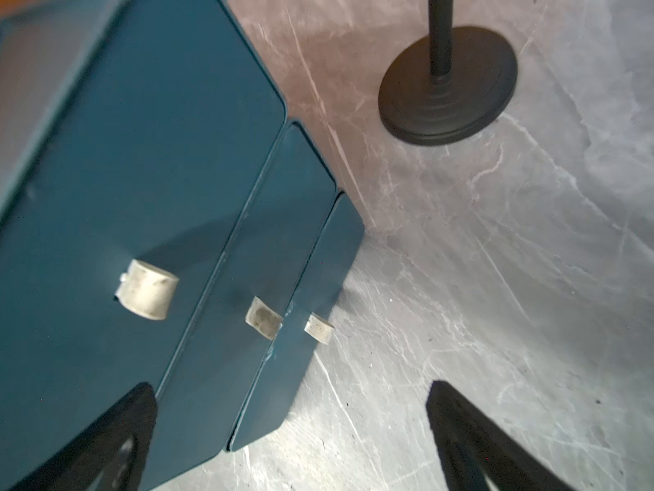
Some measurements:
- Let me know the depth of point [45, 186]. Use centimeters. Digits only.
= 6.4
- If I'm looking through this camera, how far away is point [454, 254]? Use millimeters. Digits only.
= 235
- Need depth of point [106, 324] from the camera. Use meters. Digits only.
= 0.085
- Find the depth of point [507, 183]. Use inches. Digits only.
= 9.3
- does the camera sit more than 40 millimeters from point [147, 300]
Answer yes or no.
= yes
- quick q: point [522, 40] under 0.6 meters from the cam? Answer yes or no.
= yes
